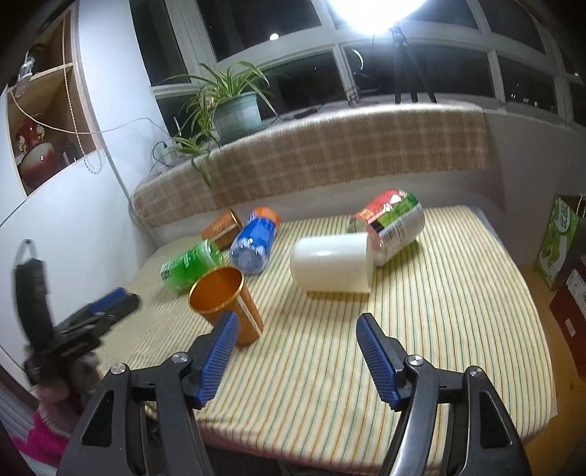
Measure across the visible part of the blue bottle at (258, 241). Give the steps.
Real size ≈ 5.9 cm
Edges: (239, 232), (271, 248)
Size in the image = √((271 - 239)² + (248 - 232)²) = 36 px
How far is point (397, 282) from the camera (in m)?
0.264
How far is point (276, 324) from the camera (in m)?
0.267
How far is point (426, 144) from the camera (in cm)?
32.3
